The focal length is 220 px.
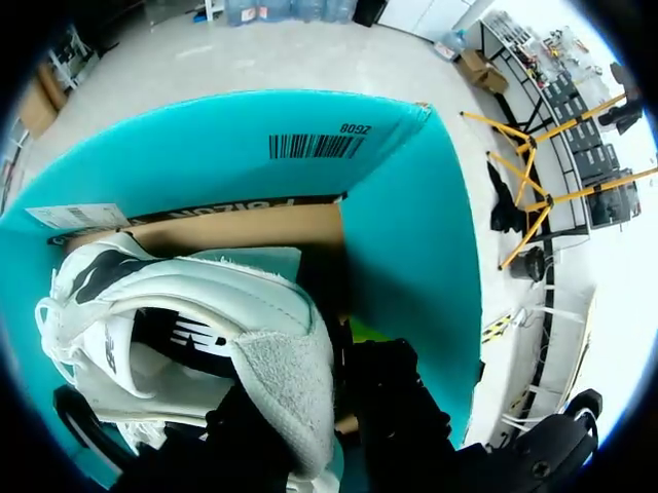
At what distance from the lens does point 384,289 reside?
0.136 meters

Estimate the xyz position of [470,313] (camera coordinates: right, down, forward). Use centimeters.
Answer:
(5.3, 2.7, 6.6)

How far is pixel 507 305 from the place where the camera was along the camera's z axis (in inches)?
50.50

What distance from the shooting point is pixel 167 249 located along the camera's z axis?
172 mm

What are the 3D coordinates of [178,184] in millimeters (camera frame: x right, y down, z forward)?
(-91, -34, 105)

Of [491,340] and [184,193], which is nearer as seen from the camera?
[184,193]

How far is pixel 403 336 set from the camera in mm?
115

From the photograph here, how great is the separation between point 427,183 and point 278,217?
146 mm

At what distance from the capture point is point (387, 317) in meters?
0.134

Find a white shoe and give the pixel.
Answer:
(196,299)

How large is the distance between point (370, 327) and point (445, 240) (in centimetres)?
11.0

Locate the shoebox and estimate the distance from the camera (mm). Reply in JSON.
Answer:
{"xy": [307, 143], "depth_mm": 90}

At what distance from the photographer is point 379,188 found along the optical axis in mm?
125

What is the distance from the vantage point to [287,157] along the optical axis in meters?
0.102

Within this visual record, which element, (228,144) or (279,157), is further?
(279,157)

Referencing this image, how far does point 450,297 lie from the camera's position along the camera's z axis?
0.253ft

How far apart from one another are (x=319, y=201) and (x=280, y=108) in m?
0.132

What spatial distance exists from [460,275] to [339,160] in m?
0.082
